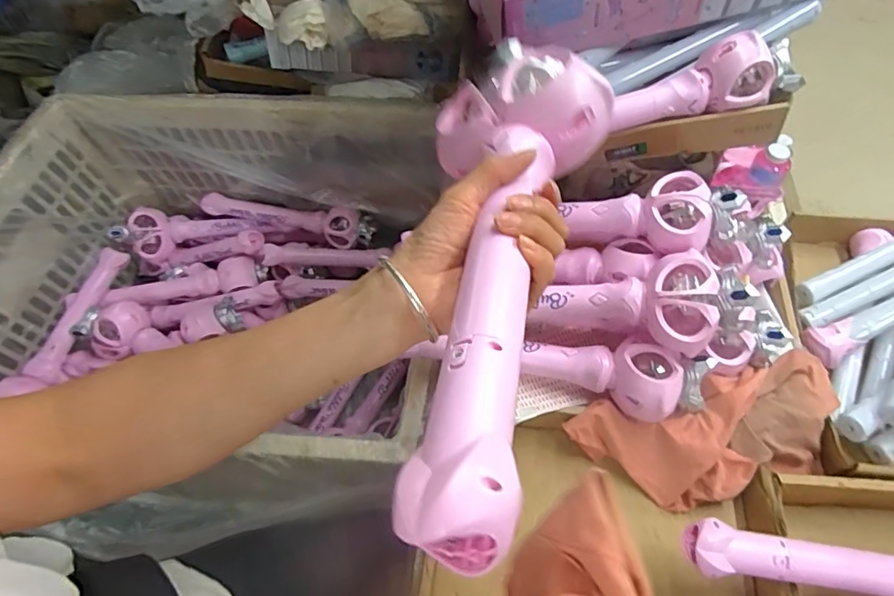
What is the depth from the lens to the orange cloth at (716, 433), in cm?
59.1
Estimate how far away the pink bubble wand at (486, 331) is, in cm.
30.1
